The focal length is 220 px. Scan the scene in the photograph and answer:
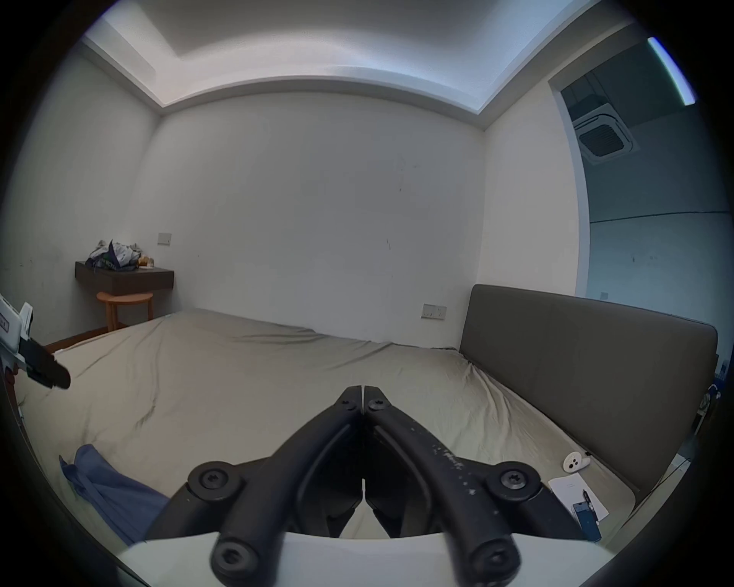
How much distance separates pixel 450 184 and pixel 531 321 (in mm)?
1094

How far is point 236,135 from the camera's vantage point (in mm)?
1195

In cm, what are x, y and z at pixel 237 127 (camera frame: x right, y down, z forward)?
(-103.7, -133.9, 118.6)

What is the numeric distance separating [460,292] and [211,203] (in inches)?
76.39

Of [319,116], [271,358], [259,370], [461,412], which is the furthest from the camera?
[319,116]

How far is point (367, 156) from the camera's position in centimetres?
131.5

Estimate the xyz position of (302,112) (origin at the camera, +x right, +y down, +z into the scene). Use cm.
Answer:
(-49.1, -138.6, 123.0)

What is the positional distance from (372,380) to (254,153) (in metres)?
1.674

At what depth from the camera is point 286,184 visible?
4.226ft

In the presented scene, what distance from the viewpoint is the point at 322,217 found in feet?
4.380

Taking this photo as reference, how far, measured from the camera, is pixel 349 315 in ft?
4.643

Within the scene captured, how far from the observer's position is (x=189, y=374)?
567mm

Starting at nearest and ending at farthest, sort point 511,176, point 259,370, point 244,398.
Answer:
point 244,398
point 259,370
point 511,176

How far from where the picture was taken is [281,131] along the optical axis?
1234mm

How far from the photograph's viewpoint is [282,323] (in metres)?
1.383

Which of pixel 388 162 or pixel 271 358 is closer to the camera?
pixel 271 358

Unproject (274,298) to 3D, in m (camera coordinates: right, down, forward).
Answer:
(-0.616, 0.029, 1.361)

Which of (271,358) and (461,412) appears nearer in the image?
(461,412)

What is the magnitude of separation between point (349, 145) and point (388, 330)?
1.334m

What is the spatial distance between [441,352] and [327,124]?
6.047 feet

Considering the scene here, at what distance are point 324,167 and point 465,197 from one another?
103.3cm

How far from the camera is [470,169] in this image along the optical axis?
137.7 centimetres

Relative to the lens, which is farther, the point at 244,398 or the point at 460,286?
the point at 460,286
